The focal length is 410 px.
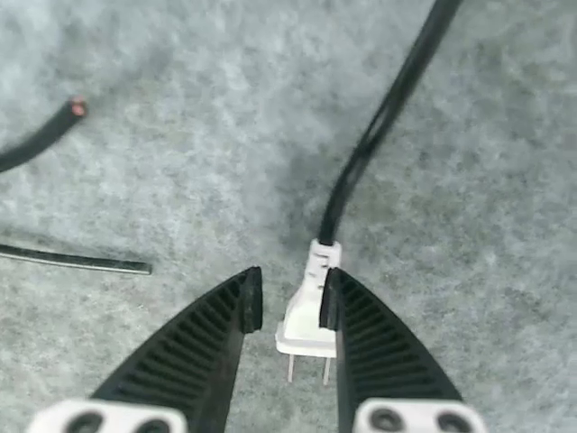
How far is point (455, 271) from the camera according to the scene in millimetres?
139

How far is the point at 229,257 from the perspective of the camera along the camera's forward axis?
0.136 m

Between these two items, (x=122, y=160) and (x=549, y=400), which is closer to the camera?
(x=122, y=160)

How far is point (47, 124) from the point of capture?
0.374 feet

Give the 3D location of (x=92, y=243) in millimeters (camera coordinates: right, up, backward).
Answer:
(-67, -9, -134)

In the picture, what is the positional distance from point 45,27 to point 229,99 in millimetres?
53

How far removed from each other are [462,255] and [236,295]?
7.7 centimetres

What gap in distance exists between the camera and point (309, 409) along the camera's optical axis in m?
0.160

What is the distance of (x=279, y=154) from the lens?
12.4 centimetres

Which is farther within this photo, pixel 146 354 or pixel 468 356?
pixel 468 356

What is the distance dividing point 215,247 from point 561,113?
11.4 centimetres

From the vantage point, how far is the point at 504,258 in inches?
5.41

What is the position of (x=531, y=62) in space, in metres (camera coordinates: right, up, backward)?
(0.066, 0.044, -0.116)

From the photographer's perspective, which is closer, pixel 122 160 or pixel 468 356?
pixel 122 160

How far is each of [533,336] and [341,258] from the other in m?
0.078

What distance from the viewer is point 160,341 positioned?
0.092 m

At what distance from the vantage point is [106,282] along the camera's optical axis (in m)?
0.139

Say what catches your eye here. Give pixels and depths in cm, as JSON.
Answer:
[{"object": "grey counter", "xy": [181, 180], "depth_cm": 12.7}, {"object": "two-prong plug", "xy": [306, 329], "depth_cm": 13.3}]
